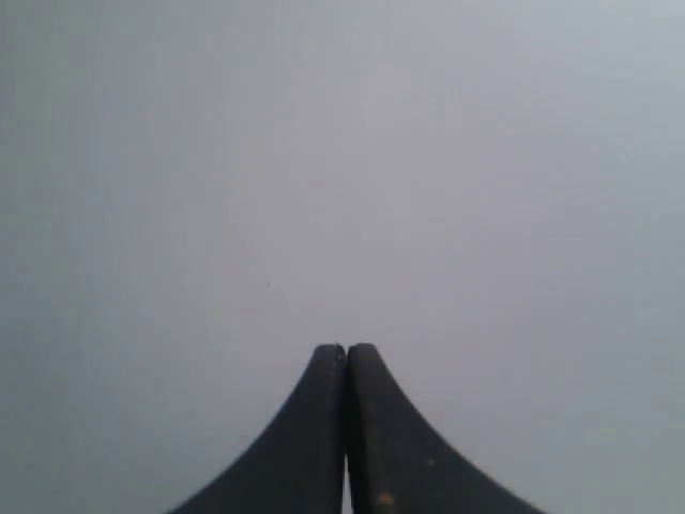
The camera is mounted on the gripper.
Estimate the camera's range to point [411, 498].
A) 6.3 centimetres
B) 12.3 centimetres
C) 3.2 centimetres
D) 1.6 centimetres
A
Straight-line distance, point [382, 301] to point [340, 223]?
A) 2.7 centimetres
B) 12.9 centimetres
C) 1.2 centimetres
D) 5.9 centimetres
D
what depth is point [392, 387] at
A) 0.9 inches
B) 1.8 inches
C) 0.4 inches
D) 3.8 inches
D
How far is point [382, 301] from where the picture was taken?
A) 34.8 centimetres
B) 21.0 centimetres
A
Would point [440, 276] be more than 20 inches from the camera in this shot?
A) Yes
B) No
B
